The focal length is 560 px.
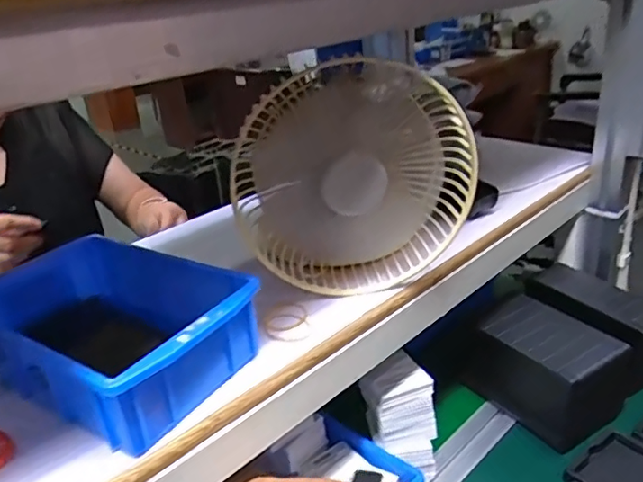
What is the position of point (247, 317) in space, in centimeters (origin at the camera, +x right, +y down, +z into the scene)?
(-5.3, 5.5, 39.9)

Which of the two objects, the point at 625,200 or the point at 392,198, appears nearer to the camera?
the point at 392,198

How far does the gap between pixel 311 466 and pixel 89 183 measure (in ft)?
2.339

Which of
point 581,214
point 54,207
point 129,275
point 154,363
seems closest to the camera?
point 154,363

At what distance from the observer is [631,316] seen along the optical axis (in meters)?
0.657

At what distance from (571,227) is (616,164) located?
3.98 inches

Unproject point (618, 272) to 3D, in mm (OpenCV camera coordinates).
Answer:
(415, 45, 783)

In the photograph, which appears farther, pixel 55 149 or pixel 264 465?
pixel 55 149

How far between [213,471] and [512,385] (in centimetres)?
35.5

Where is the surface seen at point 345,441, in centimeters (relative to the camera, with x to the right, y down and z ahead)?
(2.4, 20.4, 56.8)

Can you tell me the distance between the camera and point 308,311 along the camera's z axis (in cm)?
46.6

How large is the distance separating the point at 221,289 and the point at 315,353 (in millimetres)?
87

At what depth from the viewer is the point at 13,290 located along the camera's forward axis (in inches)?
17.31

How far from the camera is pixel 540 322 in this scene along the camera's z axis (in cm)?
65.1

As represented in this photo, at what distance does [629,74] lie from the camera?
651 millimetres

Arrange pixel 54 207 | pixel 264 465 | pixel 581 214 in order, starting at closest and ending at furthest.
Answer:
pixel 264 465, pixel 581 214, pixel 54 207

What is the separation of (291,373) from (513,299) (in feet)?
1.345

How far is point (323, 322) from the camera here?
1.489 feet

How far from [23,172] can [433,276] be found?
0.735 m

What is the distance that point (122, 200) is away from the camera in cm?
105.4

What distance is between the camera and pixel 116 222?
3.488 ft

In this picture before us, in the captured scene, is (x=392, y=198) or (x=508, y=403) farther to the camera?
(x=508, y=403)

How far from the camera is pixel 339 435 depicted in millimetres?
572
